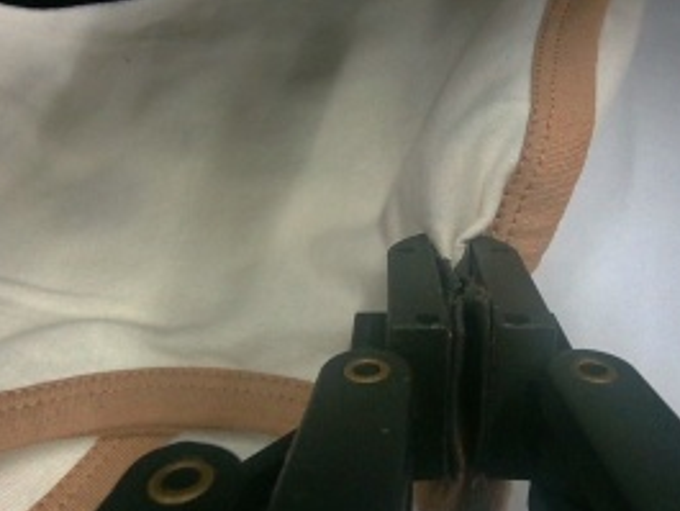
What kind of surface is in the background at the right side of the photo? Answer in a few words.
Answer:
A plain, pale whitish surface
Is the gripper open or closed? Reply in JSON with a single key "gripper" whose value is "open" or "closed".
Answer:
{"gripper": "closed"}
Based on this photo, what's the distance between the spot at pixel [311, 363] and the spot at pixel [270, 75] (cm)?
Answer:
9 centimetres
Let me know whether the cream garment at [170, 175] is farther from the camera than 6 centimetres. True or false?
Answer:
true
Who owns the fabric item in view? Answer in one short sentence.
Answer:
I can't tell who owns it from the photo.
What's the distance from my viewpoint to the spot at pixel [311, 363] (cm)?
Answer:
11 centimetres
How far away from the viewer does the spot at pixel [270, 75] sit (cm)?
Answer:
16 centimetres
